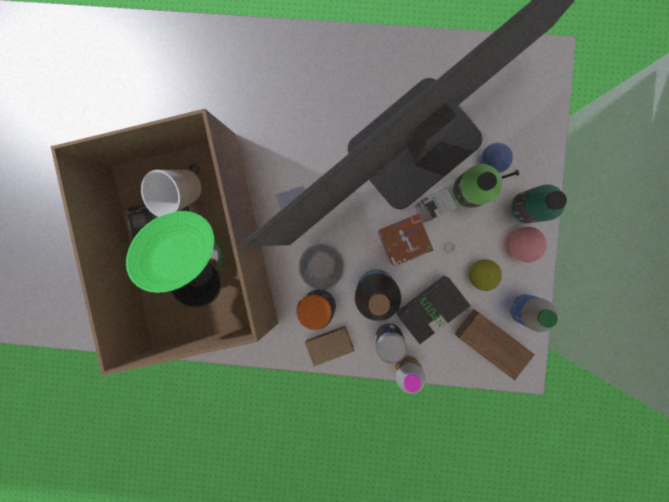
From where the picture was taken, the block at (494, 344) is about 108.1 centimetres away.
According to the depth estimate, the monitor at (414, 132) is 92.1 centimetres from the camera.
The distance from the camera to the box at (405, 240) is 94.9 centimetres.
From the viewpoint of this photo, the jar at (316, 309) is 104.8 centimetres away.
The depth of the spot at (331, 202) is 94.6 centimetres.
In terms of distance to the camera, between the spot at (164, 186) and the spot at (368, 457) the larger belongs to the spot at (368, 457).
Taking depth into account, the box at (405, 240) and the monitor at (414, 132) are 16.9 centimetres apart.
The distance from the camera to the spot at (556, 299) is 177.1 centimetres.
